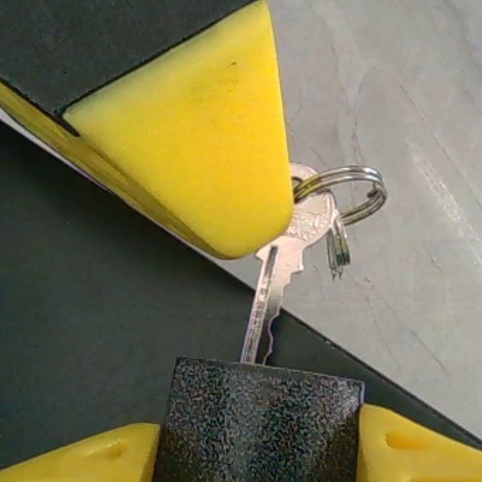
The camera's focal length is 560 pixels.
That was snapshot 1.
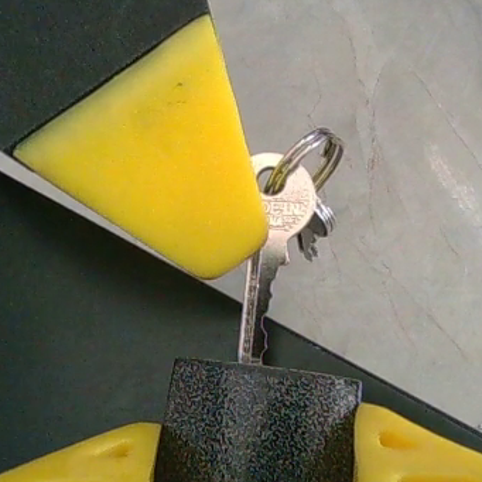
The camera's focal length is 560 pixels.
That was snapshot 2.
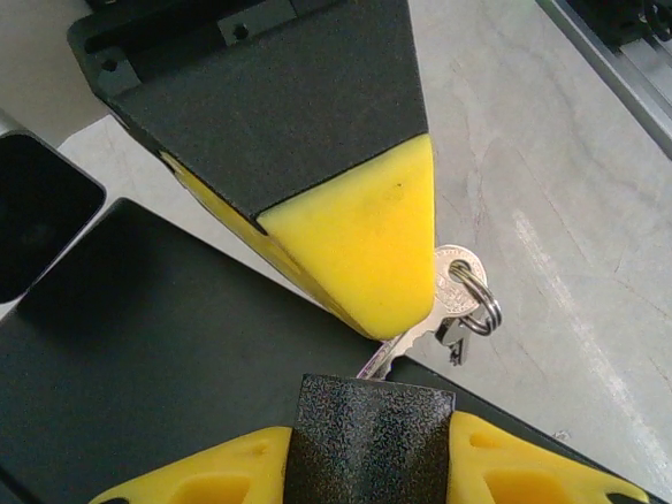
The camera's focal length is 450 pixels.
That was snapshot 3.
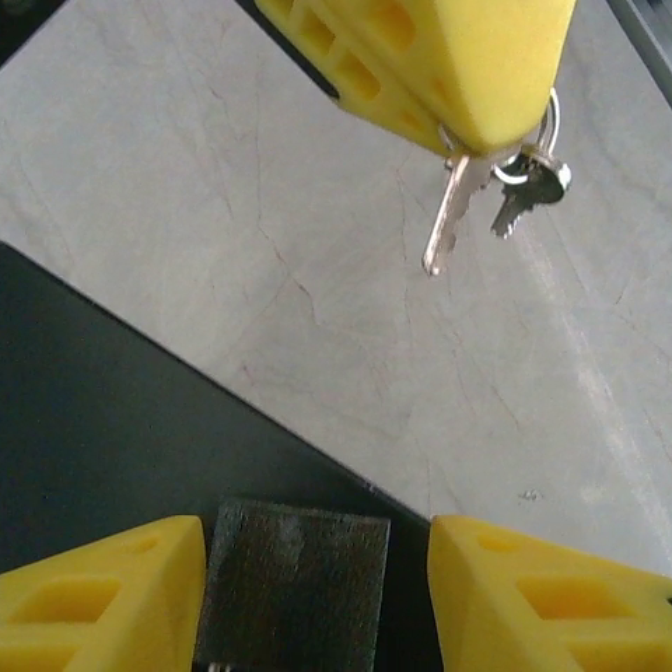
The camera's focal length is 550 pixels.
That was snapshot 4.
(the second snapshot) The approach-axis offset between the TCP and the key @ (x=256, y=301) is 0.022m.
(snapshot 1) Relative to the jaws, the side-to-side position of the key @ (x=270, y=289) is 0.004m right.
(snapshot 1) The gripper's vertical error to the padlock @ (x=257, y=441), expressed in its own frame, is 0.008m up.
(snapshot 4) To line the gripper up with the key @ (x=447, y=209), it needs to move 0.023m right.
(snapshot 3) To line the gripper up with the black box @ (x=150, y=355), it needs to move 0.055m left.
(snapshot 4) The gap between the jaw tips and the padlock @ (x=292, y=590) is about 0.009m.
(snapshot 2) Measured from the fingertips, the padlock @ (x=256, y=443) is 0.008m away.
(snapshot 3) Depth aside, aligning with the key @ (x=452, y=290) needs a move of 0.020m right and 0.025m up.
